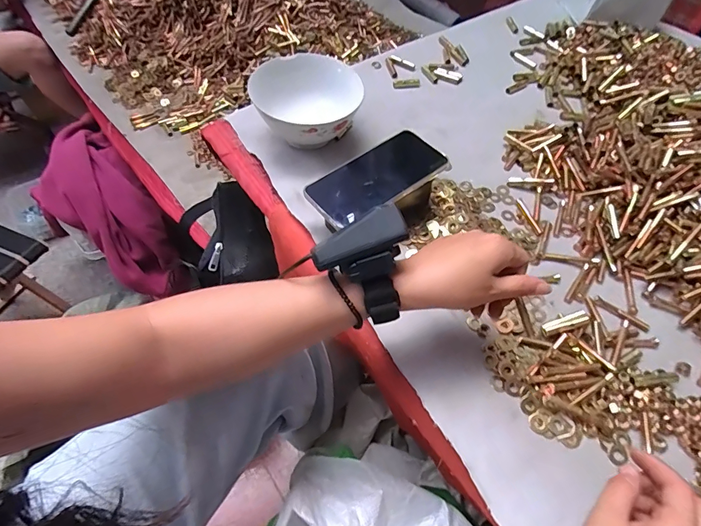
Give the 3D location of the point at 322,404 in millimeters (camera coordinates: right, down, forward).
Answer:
(-37, 187, 539)

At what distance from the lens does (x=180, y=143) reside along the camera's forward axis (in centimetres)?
88.1

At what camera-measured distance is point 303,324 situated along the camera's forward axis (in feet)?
0.986

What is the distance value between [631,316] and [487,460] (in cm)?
22.6

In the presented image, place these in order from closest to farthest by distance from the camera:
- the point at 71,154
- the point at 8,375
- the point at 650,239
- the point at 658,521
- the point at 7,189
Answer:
the point at 8,375 < the point at 658,521 < the point at 650,239 < the point at 71,154 < the point at 7,189

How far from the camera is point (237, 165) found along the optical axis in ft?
1.826

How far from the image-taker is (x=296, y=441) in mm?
587

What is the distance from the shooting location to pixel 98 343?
24.8 cm

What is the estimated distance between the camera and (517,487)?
340 millimetres

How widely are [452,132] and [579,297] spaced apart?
29.7 centimetres

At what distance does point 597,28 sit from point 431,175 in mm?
519

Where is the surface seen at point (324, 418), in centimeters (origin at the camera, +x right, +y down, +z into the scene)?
(-3.5, 21.1, 55.3)

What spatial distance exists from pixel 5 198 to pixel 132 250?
69.6cm

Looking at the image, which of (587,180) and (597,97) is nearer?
(587,180)

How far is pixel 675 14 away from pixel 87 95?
1.799m

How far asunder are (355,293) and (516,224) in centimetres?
29.4

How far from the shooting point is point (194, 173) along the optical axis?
0.837 metres

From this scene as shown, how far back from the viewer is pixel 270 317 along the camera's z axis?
0.967 ft

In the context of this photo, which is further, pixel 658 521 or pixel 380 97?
pixel 380 97

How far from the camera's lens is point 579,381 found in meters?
0.384

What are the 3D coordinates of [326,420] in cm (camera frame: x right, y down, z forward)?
(-3.2, 21.3, 55.4)

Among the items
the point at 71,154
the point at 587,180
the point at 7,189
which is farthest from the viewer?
the point at 7,189

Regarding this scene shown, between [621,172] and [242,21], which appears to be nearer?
[621,172]
